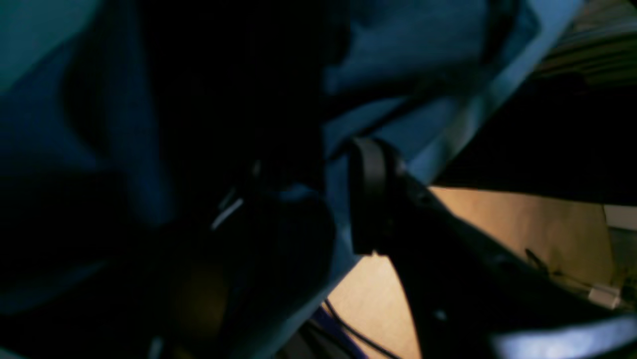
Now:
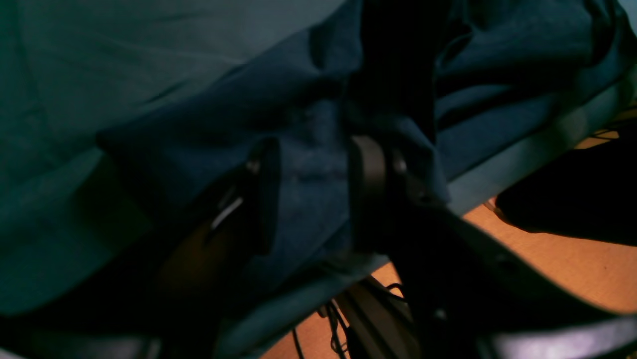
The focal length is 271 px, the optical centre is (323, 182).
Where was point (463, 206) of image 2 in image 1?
hidden
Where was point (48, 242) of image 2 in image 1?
out of view
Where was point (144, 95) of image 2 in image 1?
out of view
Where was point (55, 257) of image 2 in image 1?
out of view
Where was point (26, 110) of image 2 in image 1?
out of view
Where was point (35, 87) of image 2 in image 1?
out of view
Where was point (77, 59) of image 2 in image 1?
out of view
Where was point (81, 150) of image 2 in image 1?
out of view
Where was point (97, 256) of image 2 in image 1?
out of view
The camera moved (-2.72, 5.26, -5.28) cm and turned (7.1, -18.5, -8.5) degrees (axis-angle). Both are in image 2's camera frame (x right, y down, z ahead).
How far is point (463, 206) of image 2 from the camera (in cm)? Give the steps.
Same point in image 1: hidden, so can't triangulate
Estimated depth ≈ 21.9 cm
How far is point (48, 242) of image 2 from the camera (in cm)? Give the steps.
Same point in image 1: out of view, so can't triangulate
Estimated depth ≈ 17.0 cm
